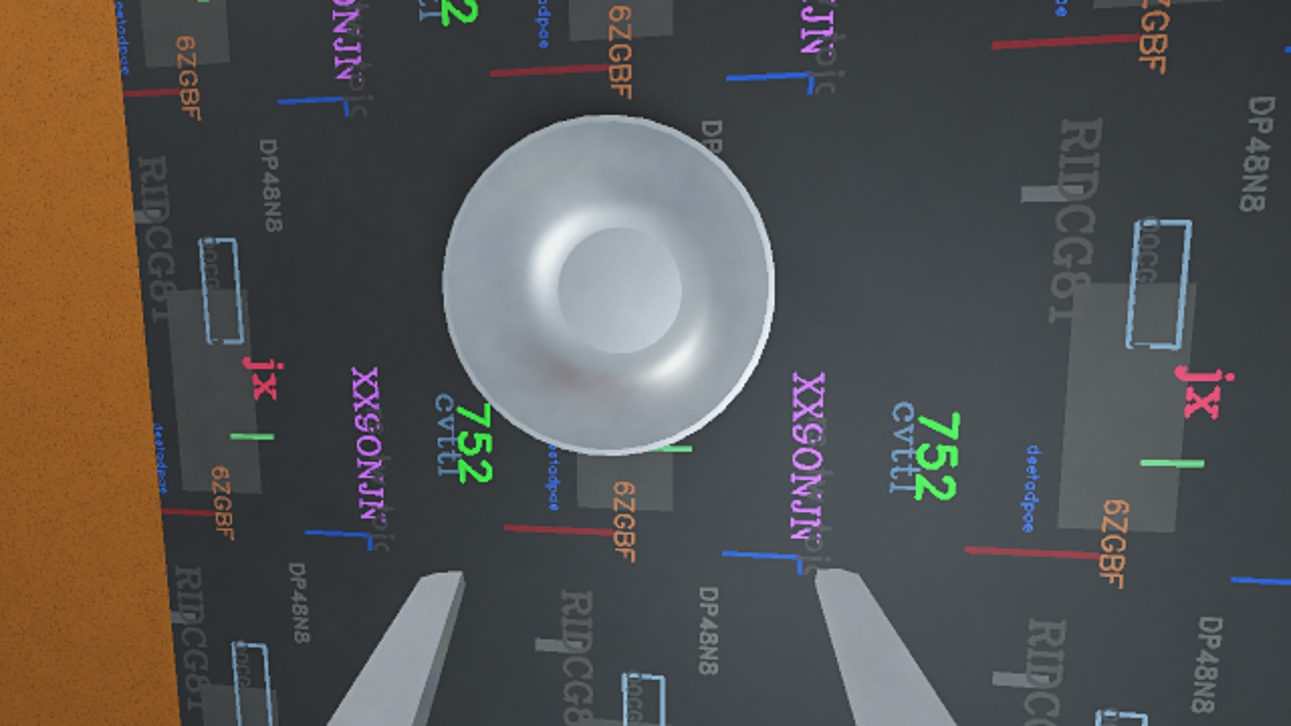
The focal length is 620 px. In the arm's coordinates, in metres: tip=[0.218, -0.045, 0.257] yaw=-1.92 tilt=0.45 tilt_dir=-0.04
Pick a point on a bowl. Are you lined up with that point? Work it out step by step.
Bowl: at (608, 285)
Going straight down, the gripper lands at: (697, 400)
Gap right in the image ~ -0.052 m
Gap up in the image ~ 0.061 m
Image right, in the arm's axes = (cos(yaw), sin(yaw)) = (cos(-1.92), sin(-1.92)) = (-0.342, -0.940)
Image up, in the arm's axes = (-sin(yaw), cos(yaw)) = (0.940, -0.342)
Move = gap right * image right + gap up * image up = -0.052 * (-0.342, -0.940) + 0.061 * (0.940, -0.342) = (0.075, 0.028) m
Target = tip + move = (0.218, -0.045) + (0.075, 0.028) = (0.293, -0.017) m
Distance to move = sqrt(0.075**2 + 0.028**2) = 0.080 m
Lined up (within 0.02 m)? 0.080 >= 0.02, so no
